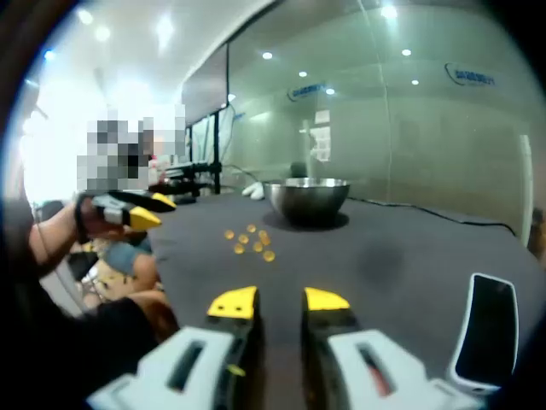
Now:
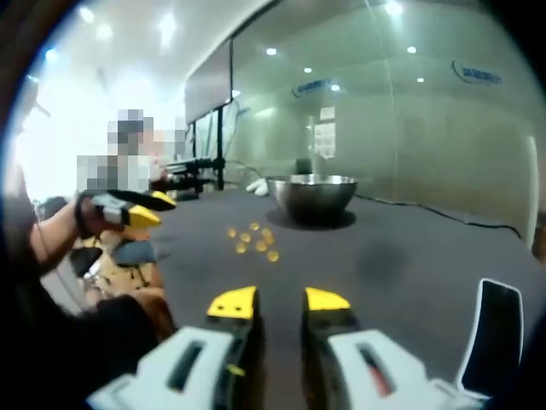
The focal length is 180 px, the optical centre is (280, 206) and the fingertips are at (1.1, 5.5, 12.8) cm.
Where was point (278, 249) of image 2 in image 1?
[273, 250]
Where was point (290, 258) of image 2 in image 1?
[287, 258]
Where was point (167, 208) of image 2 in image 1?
[167, 210]
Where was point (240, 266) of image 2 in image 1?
[238, 267]
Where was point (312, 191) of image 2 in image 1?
[307, 194]
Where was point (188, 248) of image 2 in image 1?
[188, 250]
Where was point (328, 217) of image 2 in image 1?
[322, 219]
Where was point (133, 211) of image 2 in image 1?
[134, 212]
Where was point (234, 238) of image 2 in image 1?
[231, 240]
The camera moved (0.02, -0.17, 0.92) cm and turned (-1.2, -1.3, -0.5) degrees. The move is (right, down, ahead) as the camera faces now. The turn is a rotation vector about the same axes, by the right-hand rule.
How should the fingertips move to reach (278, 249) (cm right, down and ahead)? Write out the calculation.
Same point in image 1: (273, 250)
Lens distortion: small
Corrected for the turn = (273, 250) rotated by (1.2, 1.3, 0.5) degrees = (277, 246)
Shift in y = 246 − 249 = -3 px, too small to triangulate
Depth by eye ≈ 26.1 cm
Right of the camera ≈ -0.3 cm
Down from the camera ≈ 6.4 cm
Offset = (right, down, depth) − fingertips = (-0.3, 6.4, 26.1) − (1.1, 5.5, 12.8) = (-1.4, 0.9, 13.3) cm
Would closing now pinch that exact spot? no
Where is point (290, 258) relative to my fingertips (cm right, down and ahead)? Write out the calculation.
Same point in image 1: (287, 258)
Lens distortion: small
Corrected for the turn = (287, 258) rotated by (1.2, 1.3, 0.5) degrees = (291, 254)
Shift in y = 254 − 258 = -4 px, too small to triangulate
Depth by eye ≈ 23.6 cm
Right of the camera ≈ 1.4 cm
Down from the camera ≈ 7.0 cm
Offset = (right, down, depth) − fingertips = (1.4, 7.0, 23.6) − (1.1, 5.5, 12.8) = (0.3, 1.5, 10.8) cm
Would closing now pinch that exact spot? no
